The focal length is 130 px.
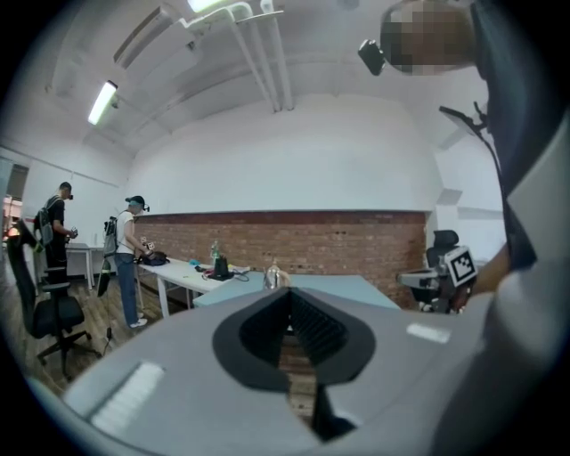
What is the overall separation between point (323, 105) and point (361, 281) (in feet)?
6.571

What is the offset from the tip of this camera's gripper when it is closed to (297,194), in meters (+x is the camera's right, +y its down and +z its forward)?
(0.100, -0.347, 1.152)

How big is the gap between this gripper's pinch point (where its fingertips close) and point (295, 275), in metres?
1.247

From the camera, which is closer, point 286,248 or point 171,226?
point 286,248

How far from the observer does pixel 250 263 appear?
140.3 cm

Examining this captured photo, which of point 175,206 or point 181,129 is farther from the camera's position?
point 181,129

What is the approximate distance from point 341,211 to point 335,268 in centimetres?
58.1

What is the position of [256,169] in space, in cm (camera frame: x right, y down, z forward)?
(-30.4, -59.0, 134.7)

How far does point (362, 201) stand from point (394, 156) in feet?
2.276

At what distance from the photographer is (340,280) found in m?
1.074

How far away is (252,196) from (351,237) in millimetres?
1082

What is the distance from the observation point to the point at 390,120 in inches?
45.87

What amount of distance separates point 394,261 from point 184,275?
205.5cm

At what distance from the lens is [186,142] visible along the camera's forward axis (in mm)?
1572

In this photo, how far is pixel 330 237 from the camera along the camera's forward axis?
1.305 meters

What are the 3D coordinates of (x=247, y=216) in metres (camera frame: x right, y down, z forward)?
(-0.426, -0.094, 1.455)

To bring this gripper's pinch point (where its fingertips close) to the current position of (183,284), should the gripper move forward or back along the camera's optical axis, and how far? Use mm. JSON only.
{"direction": "forward", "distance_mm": 776}

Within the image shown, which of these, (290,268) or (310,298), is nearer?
(310,298)

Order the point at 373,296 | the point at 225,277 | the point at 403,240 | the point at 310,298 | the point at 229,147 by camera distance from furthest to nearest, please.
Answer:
the point at 229,147 → the point at 403,240 → the point at 225,277 → the point at 373,296 → the point at 310,298

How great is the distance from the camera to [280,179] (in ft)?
4.262

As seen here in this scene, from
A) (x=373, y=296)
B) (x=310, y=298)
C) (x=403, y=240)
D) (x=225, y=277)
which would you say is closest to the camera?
(x=310, y=298)

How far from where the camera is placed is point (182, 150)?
5.140 ft

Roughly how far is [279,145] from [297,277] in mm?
1379

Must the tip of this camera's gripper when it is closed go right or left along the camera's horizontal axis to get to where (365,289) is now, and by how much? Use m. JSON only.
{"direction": "right", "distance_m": 0.577}

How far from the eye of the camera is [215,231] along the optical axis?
1.499 metres

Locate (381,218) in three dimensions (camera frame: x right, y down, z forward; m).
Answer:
(1.006, -0.070, 1.238)

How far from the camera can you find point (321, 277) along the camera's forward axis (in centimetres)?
120.6
